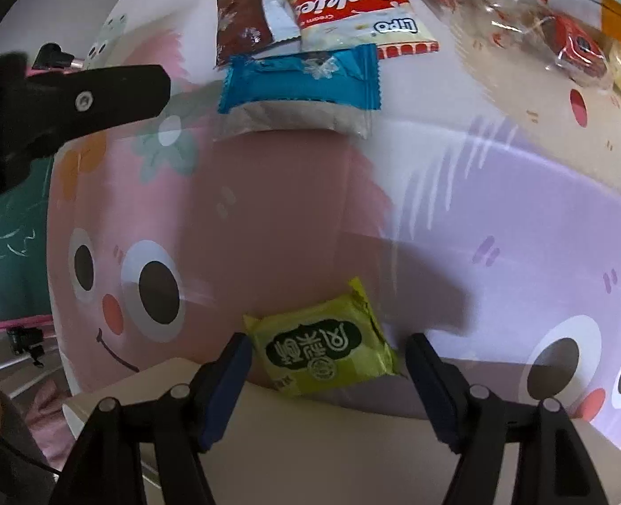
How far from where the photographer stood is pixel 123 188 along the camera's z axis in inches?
6.23

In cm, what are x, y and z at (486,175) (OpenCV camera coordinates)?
(7.8, -3.6, 10.0)

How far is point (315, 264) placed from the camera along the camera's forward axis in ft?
0.41

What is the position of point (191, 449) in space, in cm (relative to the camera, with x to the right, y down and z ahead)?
(-3.2, 4.9, 5.1)

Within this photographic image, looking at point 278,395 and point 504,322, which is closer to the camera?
point 504,322

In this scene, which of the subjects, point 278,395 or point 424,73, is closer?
point 424,73

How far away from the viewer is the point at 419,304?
11.4 centimetres

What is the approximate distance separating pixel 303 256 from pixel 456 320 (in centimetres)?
7.7

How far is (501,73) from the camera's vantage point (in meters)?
0.09

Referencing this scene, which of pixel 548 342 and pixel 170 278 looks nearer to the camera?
pixel 548 342

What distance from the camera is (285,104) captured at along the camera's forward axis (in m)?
0.10

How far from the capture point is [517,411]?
0.06 meters

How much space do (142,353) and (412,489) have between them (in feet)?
0.64

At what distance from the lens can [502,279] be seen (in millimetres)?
102

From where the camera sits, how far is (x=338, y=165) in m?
0.12

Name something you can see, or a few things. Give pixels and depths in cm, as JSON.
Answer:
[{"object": "yellow-green packet", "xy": [322, 350], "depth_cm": 10.9}, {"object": "blue packet", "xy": [300, 79], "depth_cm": 9.9}]

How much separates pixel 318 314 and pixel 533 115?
144 mm

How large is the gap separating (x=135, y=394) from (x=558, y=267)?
0.22 metres
